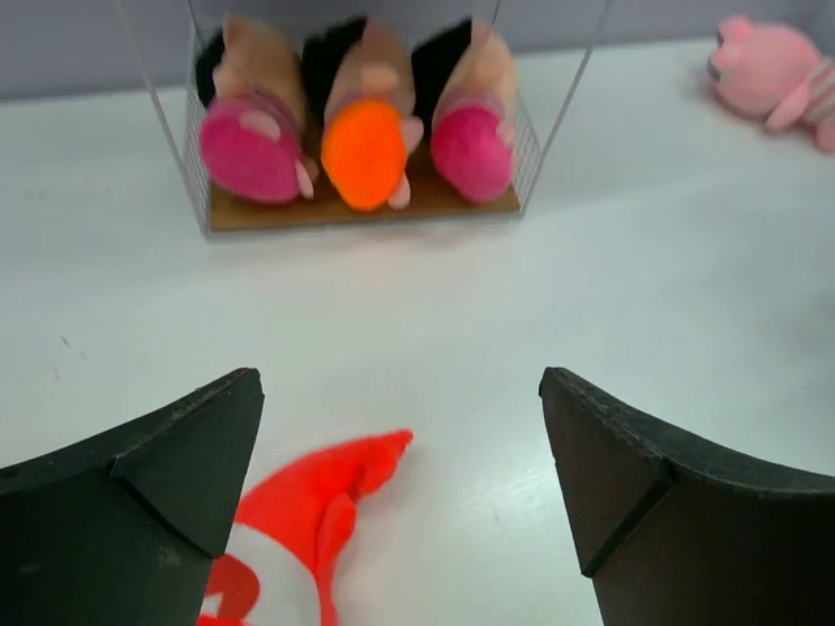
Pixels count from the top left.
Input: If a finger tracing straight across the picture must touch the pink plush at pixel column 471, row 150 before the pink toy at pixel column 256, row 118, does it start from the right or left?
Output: right
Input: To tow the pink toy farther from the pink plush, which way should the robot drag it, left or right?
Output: left
